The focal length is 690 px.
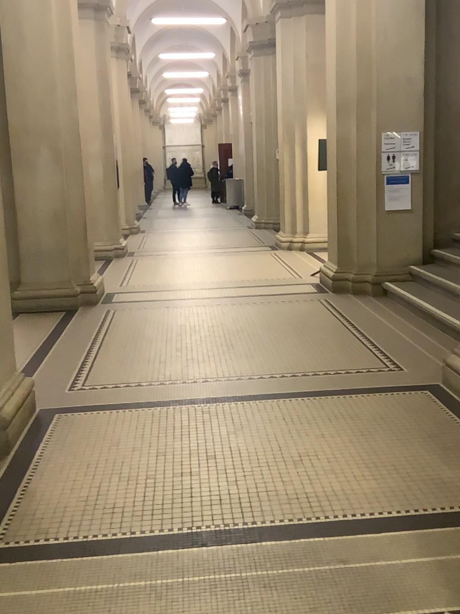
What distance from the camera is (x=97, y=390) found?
4809 millimetres

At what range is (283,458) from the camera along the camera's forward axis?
366 cm

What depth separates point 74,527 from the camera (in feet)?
9.99

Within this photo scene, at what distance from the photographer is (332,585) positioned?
8.46 feet

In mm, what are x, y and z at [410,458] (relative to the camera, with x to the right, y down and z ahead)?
(923, 773, 3585)

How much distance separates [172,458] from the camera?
3.70 metres

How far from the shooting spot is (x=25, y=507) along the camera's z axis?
3.22m

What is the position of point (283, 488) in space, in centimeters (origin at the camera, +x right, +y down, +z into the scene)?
(25, 85, 334)

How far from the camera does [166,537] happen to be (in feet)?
9.66

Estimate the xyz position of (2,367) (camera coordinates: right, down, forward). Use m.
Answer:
(-1.31, 0.35, 4.04)

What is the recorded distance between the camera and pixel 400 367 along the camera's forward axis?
4.96m

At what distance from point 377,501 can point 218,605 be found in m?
1.00

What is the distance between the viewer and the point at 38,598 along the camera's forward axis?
258cm
